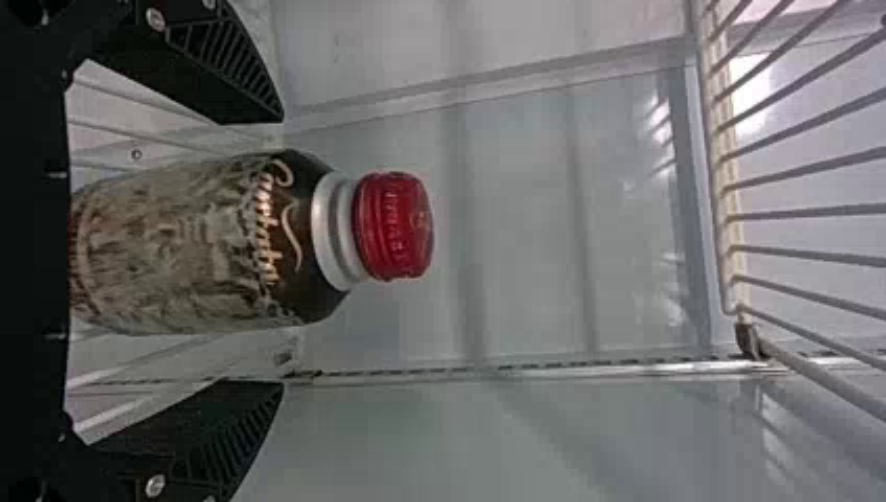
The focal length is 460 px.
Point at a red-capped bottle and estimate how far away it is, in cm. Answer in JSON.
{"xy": [228, 245], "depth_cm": 14.0}
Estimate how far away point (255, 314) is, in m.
0.150
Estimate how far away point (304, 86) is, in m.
0.318
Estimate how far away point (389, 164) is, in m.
0.315
